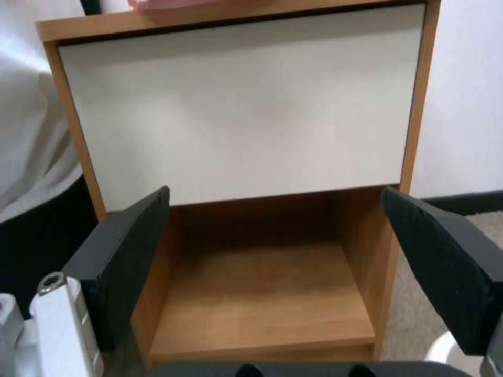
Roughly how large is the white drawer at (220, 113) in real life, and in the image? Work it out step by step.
Real span ≈ 35.6 cm
Endpoints: (82, 128), (412, 93)
Apparent span = sqrt((412 - 82)^2 + (128 - 93)^2) = 332 px
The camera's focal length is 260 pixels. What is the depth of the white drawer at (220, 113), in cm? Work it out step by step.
Distance = focal length * real span / apparent span = 260 * 35.6 / 332 = 27.9 cm
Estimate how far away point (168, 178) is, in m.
0.301
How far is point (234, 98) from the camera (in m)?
0.267
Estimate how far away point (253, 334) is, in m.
0.443
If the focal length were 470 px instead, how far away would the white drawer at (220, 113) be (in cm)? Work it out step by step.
Distance = focal length * real span / apparent span = 470 * 35.6 / 332 = 50.4 cm
